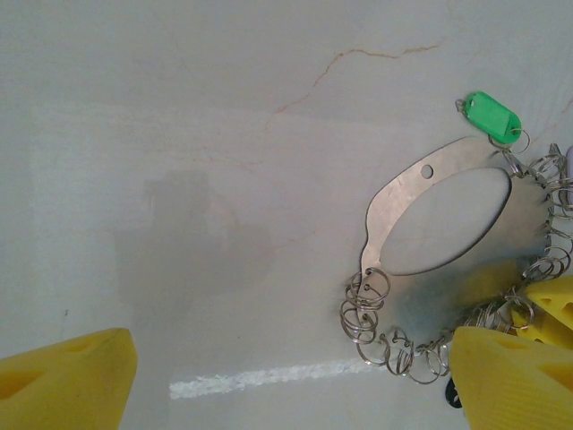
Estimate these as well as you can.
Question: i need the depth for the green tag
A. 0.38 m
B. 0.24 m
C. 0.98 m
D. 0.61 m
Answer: B

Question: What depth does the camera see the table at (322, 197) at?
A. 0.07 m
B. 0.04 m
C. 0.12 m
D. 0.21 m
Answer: D

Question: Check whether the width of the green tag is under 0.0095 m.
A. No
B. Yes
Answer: A

